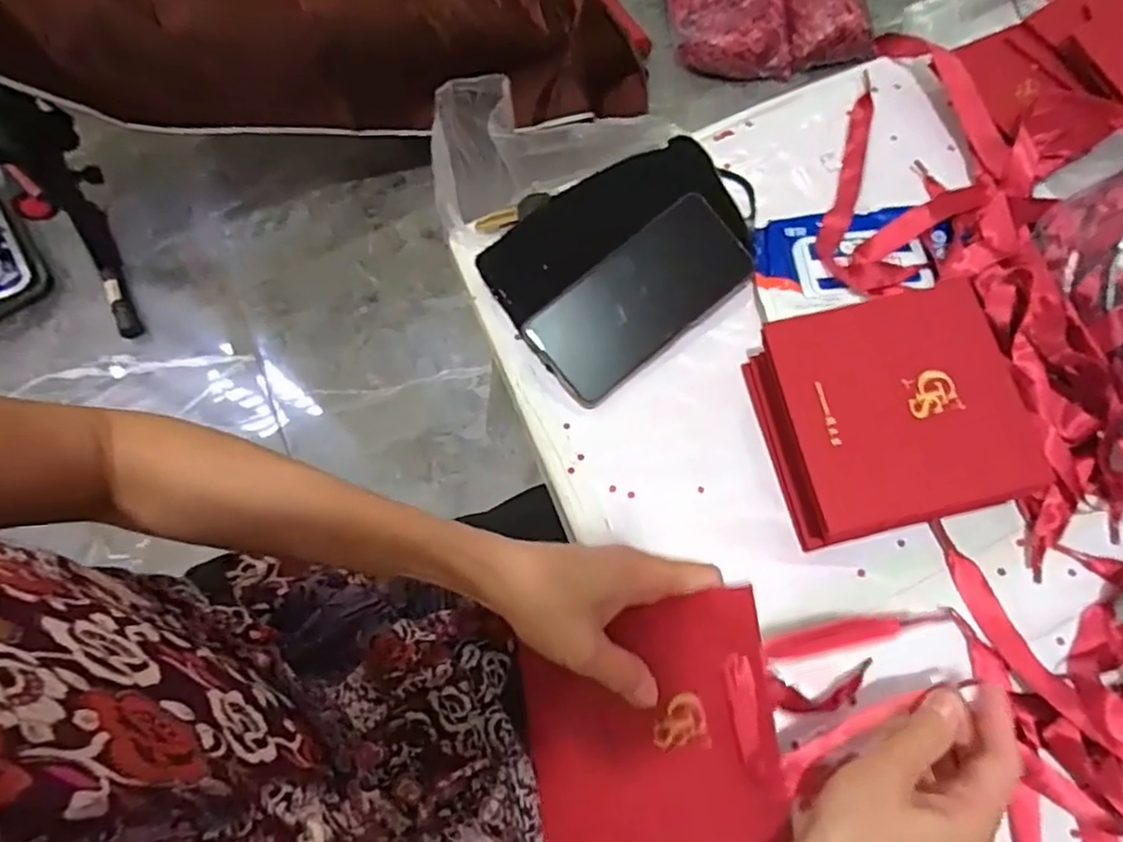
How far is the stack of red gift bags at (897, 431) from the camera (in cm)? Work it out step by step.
Edges: (766, 443), (1015, 380)
Real size across the line of sight ≈ 16.9 cm
Size in the image = √((1015 - 766)² + (443 - 380)²) = 257 px
Focal length ≈ 660 px
Distance from the camera = focal length · real size / size in the image = 660 · 16.9 / 257 = 43.4 cm
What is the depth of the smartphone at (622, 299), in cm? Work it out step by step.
Edges: (551, 372), (728, 227)
Real size across the line of sight ≈ 16.9 cm
Size in the image = √((728 - 551)² + (372 - 227)²) = 229 px
Distance from the camera = focal length · real size / size in the image = 660 · 16.9 / 229 = 48.7 cm
